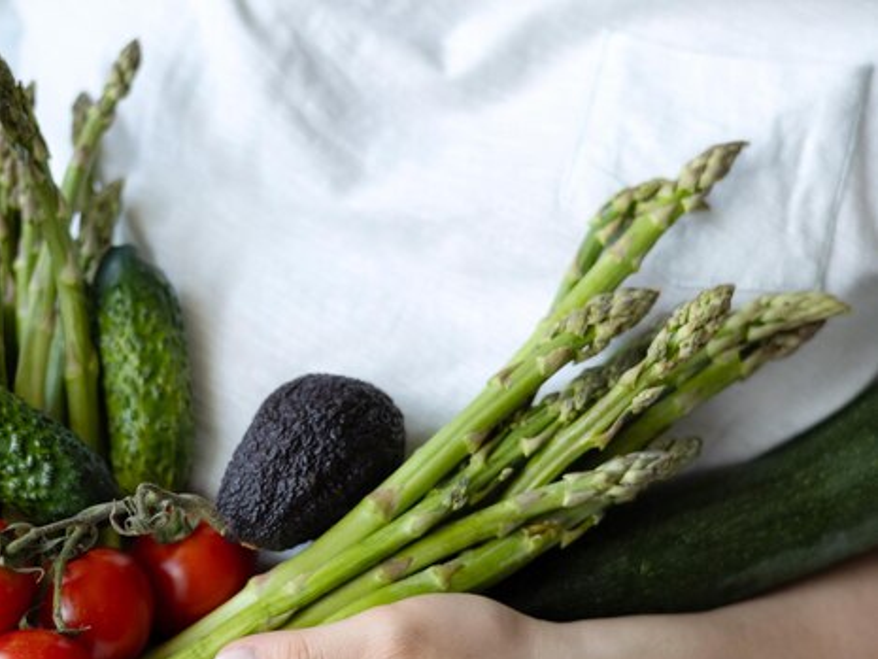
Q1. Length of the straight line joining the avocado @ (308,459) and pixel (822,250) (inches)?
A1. 7.0 in

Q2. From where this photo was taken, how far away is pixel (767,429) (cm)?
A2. 65.3 cm

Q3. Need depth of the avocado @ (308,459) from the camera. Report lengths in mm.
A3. 597 mm

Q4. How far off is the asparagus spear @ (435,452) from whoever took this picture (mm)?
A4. 601 mm

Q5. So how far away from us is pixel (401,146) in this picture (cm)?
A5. 67.0 cm

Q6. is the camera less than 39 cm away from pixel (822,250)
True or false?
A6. False

